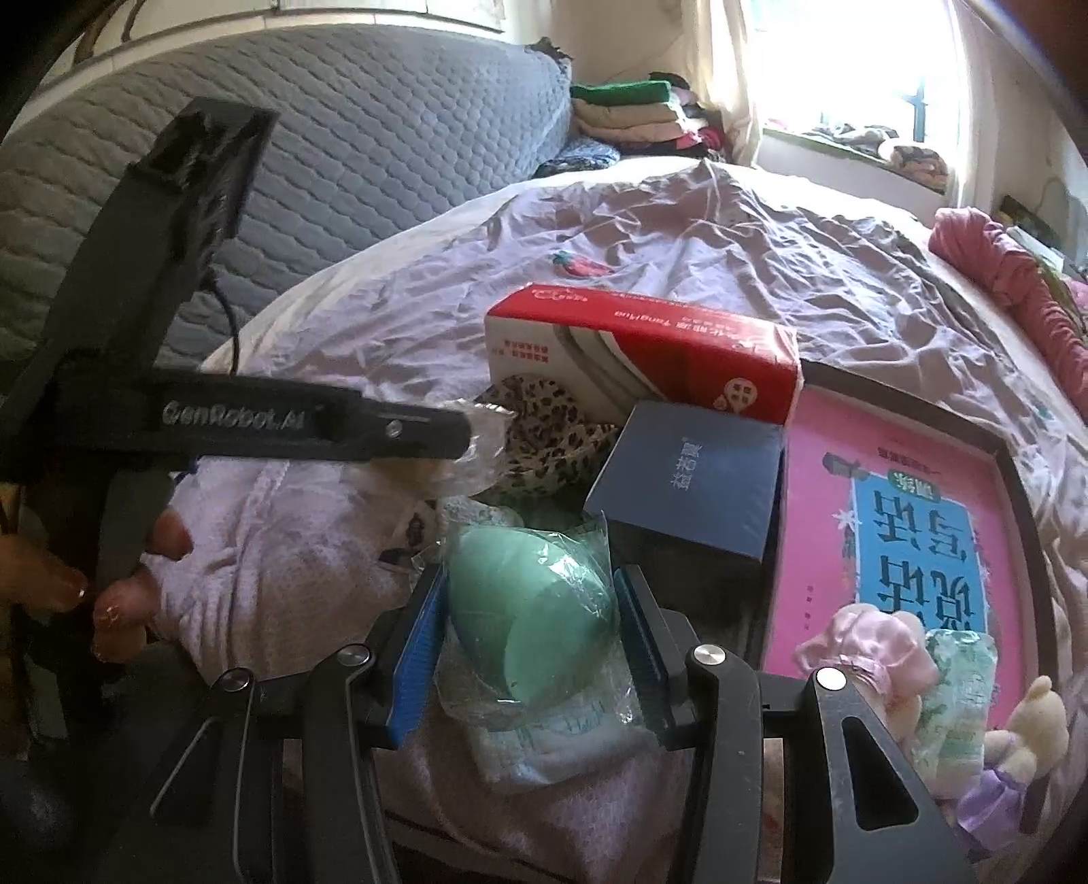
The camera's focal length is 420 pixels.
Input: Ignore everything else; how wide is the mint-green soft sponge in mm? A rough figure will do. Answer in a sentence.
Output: It's about 42 mm across.
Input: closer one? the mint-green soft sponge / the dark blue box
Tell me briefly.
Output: Looks like the mint-green soft sponge.
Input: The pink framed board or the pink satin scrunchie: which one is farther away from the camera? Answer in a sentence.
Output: It's the pink framed board.
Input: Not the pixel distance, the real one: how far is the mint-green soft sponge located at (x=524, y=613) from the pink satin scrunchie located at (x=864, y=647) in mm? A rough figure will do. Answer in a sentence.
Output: That's roughly 129 mm.
